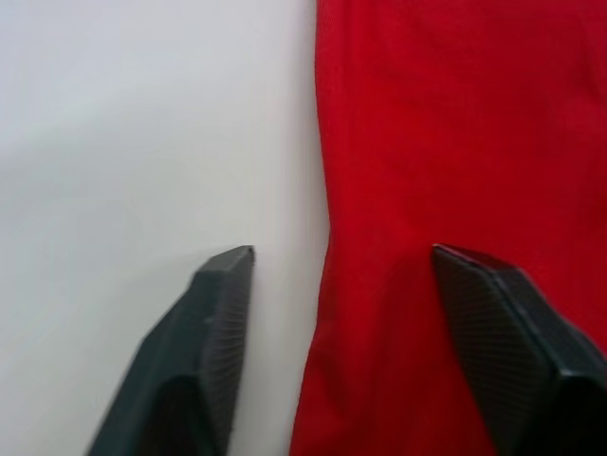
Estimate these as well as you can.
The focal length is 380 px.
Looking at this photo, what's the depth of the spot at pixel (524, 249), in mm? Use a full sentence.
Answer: The camera is separated from the spot at pixel (524, 249) by 96mm.
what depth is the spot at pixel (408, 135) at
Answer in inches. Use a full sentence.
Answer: In camera coordinates, the spot at pixel (408, 135) has a depth of 4.1in.
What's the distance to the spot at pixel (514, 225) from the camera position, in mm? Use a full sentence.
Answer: The spot at pixel (514, 225) appears at a camera distance of 98mm.
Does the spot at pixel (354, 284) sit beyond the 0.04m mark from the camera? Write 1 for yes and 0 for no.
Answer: 1
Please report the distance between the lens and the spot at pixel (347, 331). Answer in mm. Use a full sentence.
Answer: Along the camera's viewing axis, the spot at pixel (347, 331) is 82mm out.
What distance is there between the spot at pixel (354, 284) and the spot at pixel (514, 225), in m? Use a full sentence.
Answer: A string stretched from the spot at pixel (354, 284) to the spot at pixel (514, 225) would measure 0.047m.
